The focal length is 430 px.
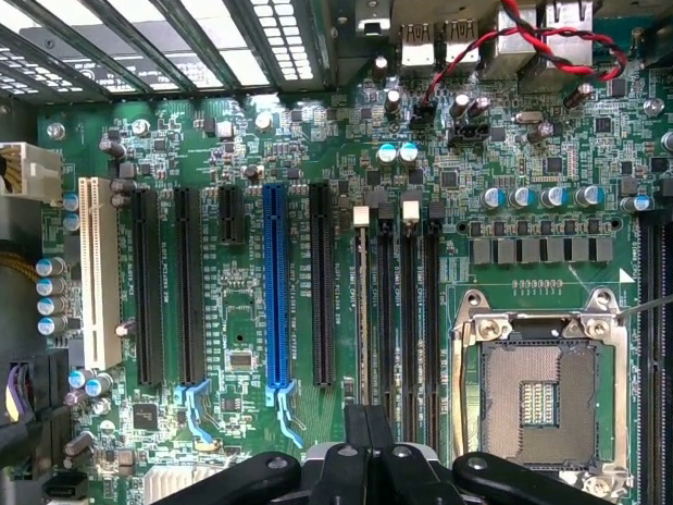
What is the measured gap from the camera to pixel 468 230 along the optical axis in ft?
0.630

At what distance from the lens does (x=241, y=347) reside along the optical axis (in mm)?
199

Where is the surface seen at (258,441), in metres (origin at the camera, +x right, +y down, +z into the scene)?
(-0.037, 0.089, 0.199)

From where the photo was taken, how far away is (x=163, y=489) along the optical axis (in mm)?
198

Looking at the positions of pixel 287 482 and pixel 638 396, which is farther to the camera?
pixel 638 396

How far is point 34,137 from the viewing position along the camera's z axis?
0.201 meters

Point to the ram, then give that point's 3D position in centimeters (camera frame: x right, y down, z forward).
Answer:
[362, 318], at (1.2, 3.0, 19.3)

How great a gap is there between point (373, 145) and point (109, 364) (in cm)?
15.5

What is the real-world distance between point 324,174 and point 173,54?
0.077 meters

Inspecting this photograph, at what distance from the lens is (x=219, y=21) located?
5.39 inches

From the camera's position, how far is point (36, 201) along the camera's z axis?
0.201m

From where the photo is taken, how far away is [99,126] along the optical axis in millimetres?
201

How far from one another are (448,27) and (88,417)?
0.787 feet

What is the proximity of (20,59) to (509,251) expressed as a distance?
20.7cm

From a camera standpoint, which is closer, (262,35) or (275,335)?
(262,35)

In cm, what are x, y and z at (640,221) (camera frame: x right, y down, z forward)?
(13.3, -1.4, 18.6)

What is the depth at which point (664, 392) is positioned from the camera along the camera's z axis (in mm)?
187

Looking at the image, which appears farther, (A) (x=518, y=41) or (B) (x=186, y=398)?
(B) (x=186, y=398)
